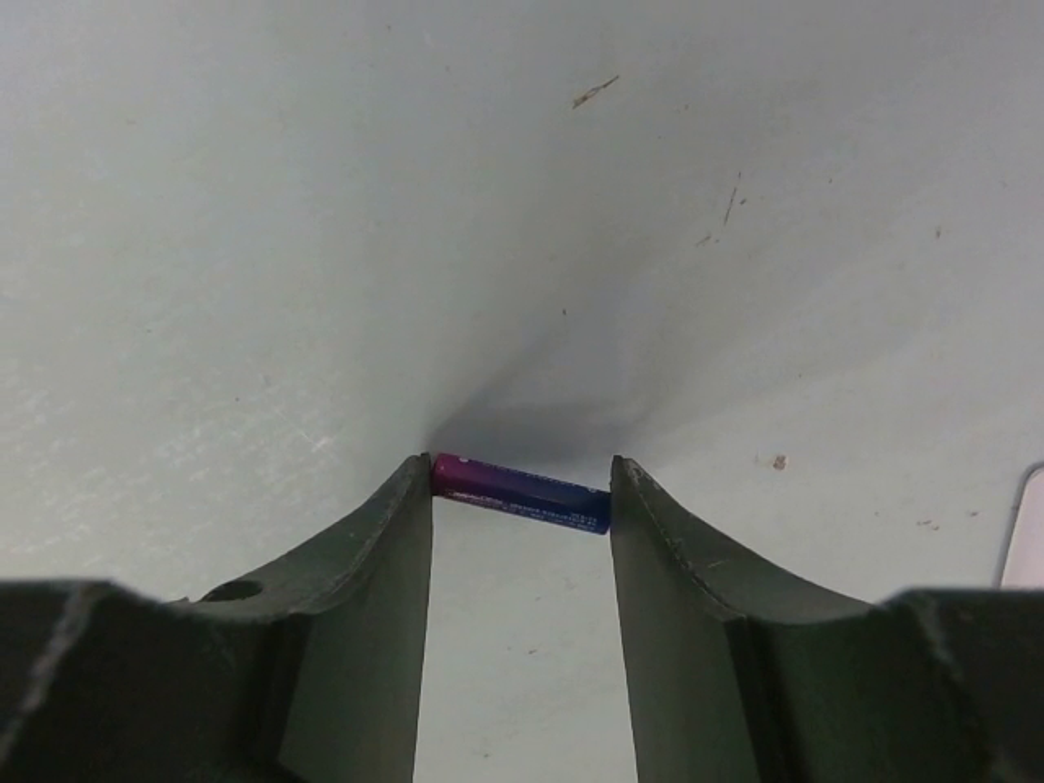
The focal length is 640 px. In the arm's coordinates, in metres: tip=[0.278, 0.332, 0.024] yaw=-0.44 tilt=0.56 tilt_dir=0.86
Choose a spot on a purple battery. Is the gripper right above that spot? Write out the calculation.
Purple battery: pixel (462, 480)
Where the gripper would land: (524, 468)
Gap right in the picture ≈ -0.014 m
Gap up in the picture ≈ -0.001 m
Picture right, in the arm's axes = (cos(yaw), sin(yaw)) = (cos(-0.44), sin(-0.44)) = (0.905, -0.426)
Picture up, in the arm's axes = (-sin(yaw), cos(yaw)) = (0.426, 0.905)
Move = gap right × picture right + gap up × picture up = -0.014 × (0.905, -0.426) + (-0.001) × (0.426, 0.905) = (-0.013, 0.005) m
Goal = tip + move = (0.278, 0.332) + (-0.013, 0.005) = (0.265, 0.337) m
Distance to move = √((-0.013)² + 0.005²) = 0.014 m
Lined up (within 0.02 m)? 0.014 < 0.02, so yes
